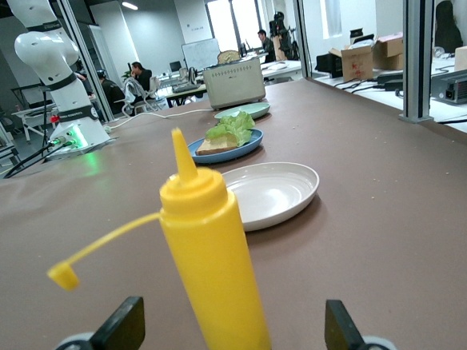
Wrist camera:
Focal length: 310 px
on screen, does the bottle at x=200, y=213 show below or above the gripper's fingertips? above
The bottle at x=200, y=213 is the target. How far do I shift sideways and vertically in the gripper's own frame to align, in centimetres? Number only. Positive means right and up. [-2.0, 4.8]
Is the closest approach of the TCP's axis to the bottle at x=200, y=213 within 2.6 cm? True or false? false
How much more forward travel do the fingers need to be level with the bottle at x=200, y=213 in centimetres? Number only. 0.8
